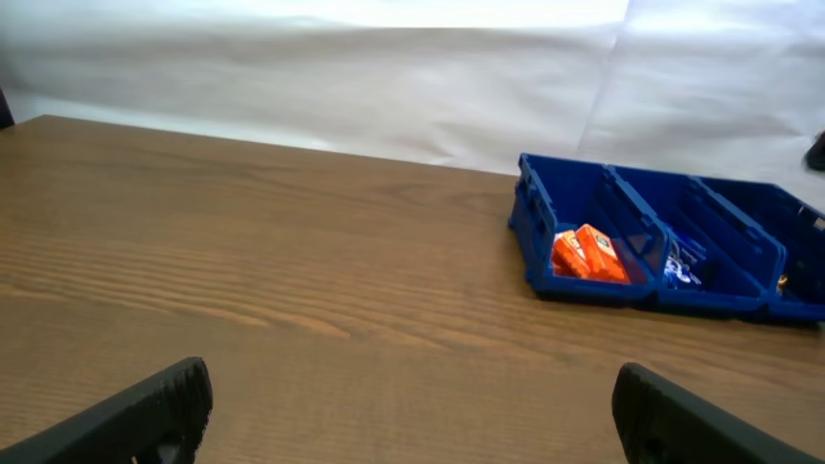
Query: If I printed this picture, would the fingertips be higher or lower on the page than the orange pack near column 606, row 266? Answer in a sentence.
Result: The fingertips are lower in the picture.
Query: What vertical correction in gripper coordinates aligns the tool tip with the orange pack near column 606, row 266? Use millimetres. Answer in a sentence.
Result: It's 119 millimetres down.
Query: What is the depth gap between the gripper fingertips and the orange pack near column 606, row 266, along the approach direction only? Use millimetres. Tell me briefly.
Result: Roughly 261 millimetres.
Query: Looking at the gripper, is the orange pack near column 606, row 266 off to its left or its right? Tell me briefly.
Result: Right.
